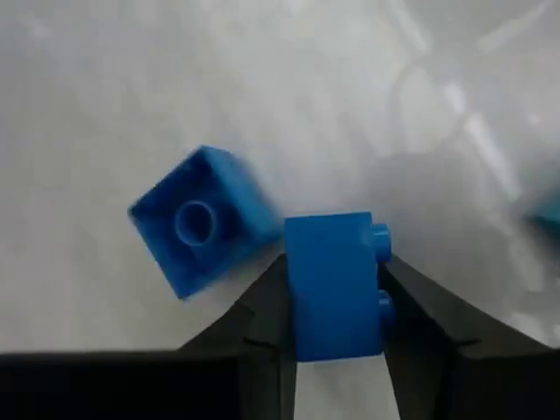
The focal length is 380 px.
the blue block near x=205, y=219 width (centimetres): 3.8
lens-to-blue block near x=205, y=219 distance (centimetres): 11.6
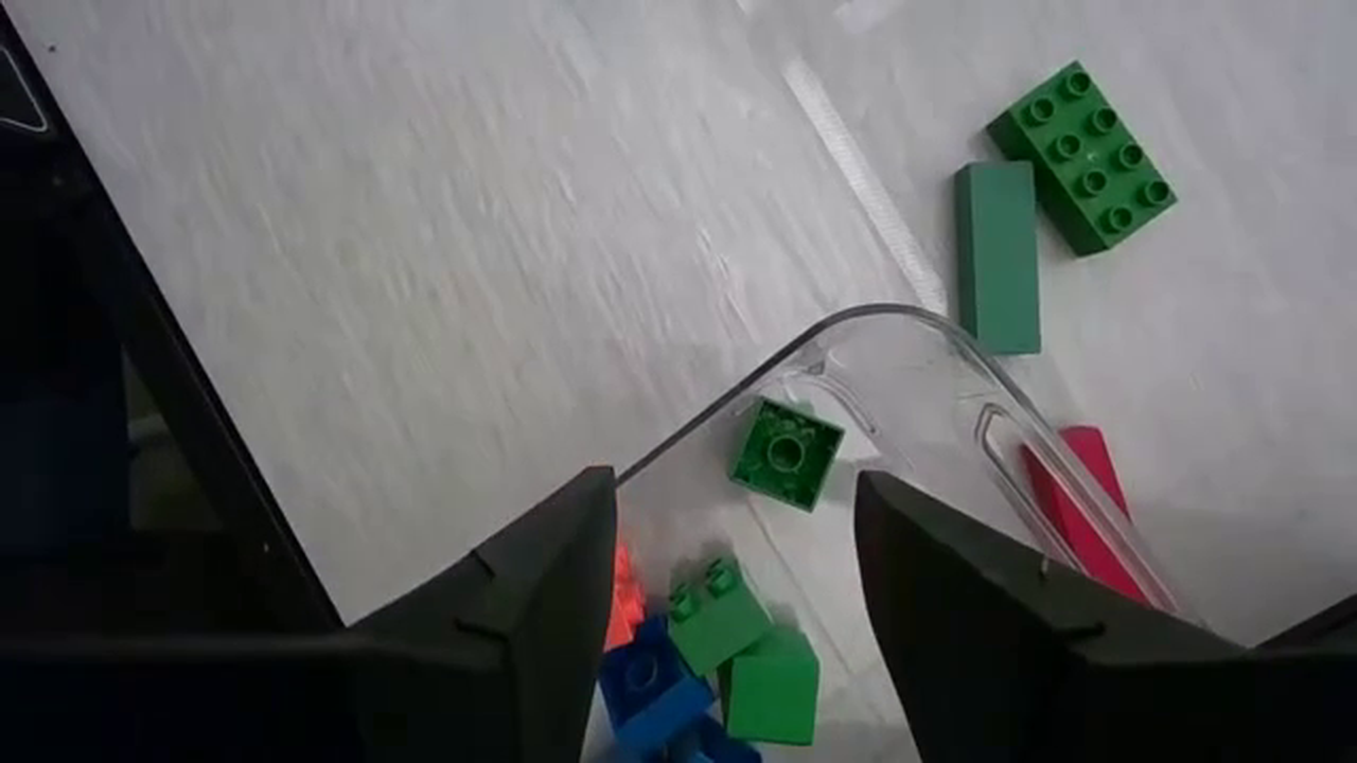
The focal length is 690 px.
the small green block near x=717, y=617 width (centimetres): 3.2
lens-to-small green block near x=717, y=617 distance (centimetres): 24.2
